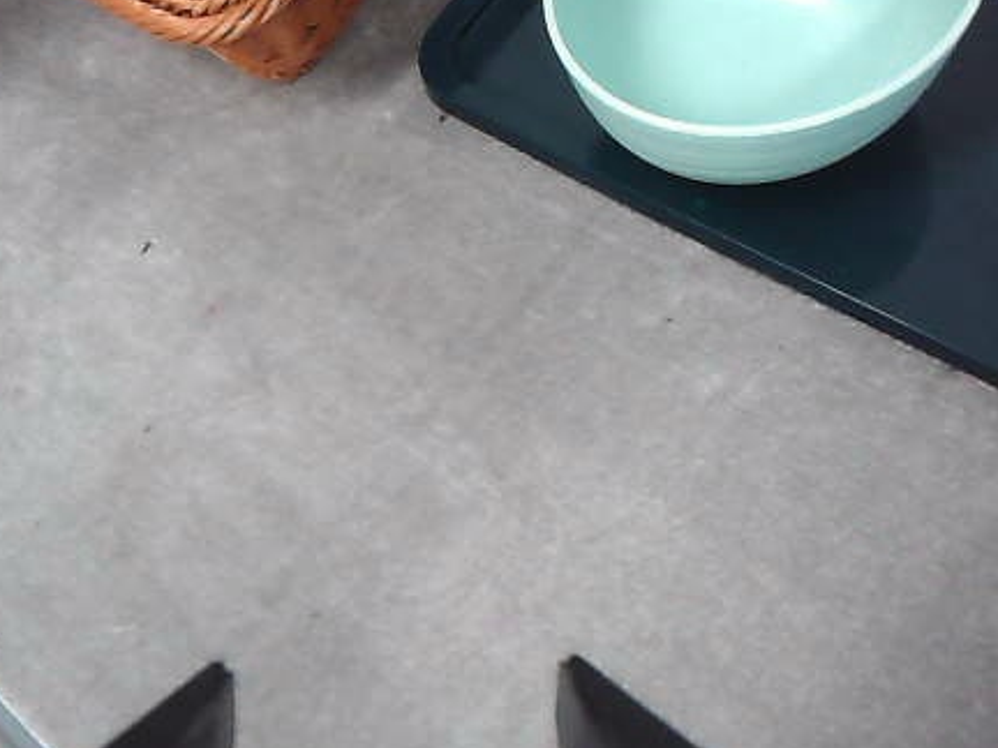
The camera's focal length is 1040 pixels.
Operator: Measure the gap from the fingertips to the bowl at (765, 21). (in mm) Answer in JSON.
Robot: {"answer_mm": 310}
